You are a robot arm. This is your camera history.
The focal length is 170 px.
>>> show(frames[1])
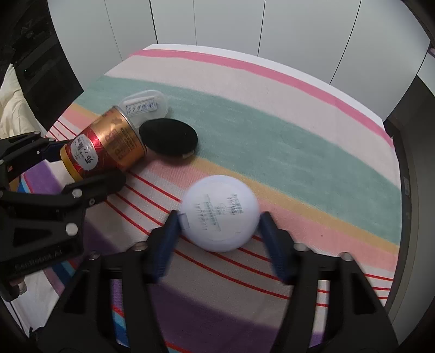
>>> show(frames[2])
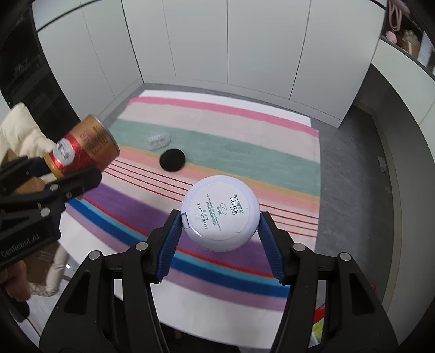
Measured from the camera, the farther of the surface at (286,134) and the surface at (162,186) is the surface at (286,134).
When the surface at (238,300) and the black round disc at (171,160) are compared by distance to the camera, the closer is the surface at (238,300).
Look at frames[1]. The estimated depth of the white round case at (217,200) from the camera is 0.107 meters.
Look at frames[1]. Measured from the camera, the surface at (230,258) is 0.103 meters away.
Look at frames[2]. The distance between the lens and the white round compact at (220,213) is 0.108 meters.
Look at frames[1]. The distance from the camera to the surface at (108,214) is 0.114 meters.
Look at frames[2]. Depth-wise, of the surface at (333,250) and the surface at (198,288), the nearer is the surface at (198,288).
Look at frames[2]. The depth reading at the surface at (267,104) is 1.143 meters.
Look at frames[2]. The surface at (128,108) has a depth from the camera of 0.448 meters.
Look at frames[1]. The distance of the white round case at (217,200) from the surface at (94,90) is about 0.275 meters.
